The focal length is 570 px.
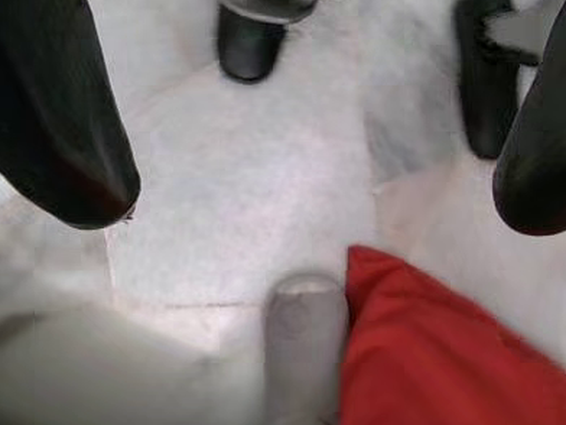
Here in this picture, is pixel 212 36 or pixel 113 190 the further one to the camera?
pixel 212 36

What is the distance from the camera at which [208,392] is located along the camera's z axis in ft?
2.06

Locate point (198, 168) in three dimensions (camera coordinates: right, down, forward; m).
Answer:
(-0.088, -0.045, 0.614)

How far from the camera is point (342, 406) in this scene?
0.49m

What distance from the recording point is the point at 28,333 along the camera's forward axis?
1.989ft

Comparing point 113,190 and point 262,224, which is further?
point 262,224

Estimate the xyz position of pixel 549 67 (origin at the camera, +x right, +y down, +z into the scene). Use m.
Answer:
(0.040, -0.022, 0.084)

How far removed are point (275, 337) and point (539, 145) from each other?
51.7cm

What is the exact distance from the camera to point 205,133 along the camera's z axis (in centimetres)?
61.3

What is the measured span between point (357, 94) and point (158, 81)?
0.692ft

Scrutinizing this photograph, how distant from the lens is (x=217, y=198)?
2.026 ft

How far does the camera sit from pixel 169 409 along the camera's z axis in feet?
2.05

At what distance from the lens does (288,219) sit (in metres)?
0.63

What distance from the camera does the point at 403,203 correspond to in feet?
2.10

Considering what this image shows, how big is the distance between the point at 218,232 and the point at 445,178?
261 mm

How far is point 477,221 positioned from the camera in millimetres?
650

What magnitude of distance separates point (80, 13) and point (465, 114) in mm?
598

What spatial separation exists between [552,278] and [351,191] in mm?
271

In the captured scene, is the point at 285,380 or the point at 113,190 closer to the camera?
the point at 113,190

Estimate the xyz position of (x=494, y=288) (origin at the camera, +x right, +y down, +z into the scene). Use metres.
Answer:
(0.249, 0.090, 0.656)

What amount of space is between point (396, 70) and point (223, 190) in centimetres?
23.1
